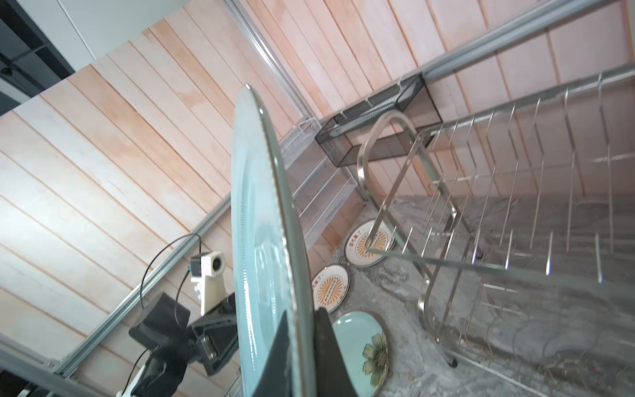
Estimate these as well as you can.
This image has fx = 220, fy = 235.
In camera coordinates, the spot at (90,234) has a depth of 60 centimeters.
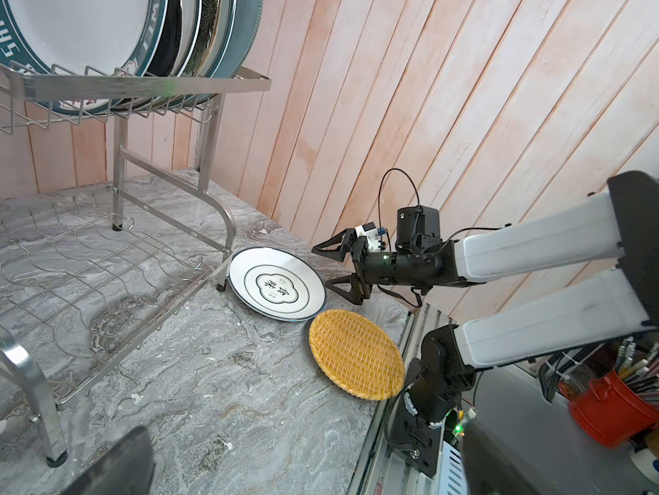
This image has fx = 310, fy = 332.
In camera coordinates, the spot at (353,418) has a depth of 45 centimeters.
